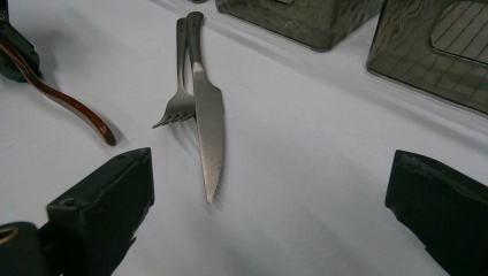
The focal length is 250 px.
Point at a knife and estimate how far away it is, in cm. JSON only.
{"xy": [207, 94], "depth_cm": 19.0}
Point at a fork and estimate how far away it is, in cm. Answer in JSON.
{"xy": [180, 106], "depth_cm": 18.6}
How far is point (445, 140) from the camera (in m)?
0.14
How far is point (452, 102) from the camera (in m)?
0.16
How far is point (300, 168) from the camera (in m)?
0.14
